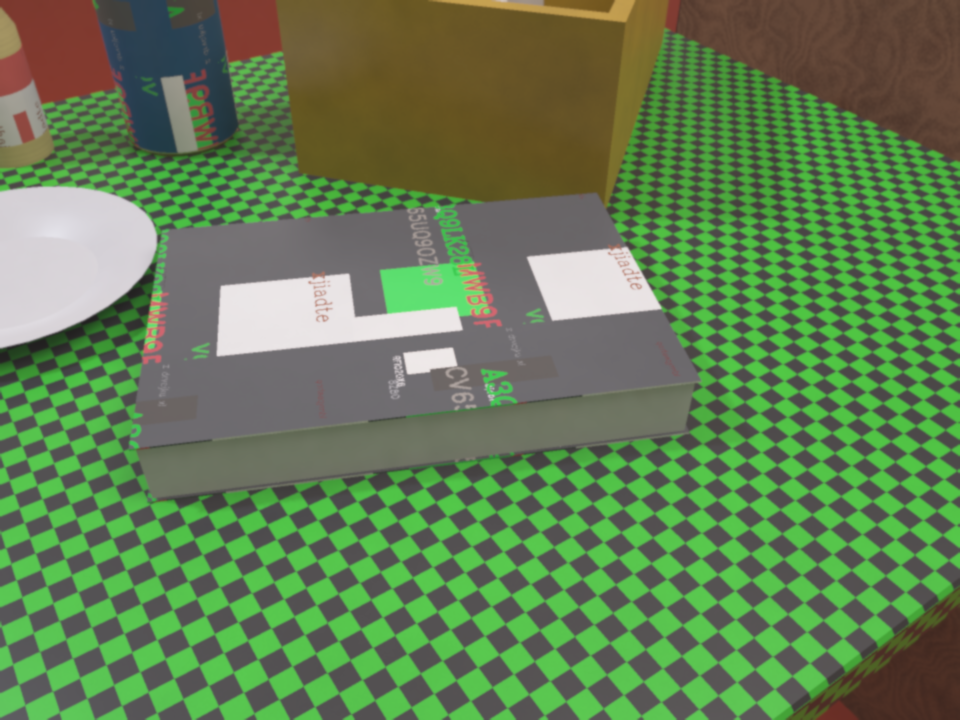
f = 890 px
Input: How far does the camera sit from the book at pixel <398, 345>? Use m.
Output: Depth: 0.40 m.
Input: Report the depth value at the spot at <76, 74>. Use m.
Output: Its depth is about 2.66 m.
Input: Do you think the spot at <599, 79> or the spot at <323, 468> is closer to the camera?
Output: The spot at <323, 468> is nearer.
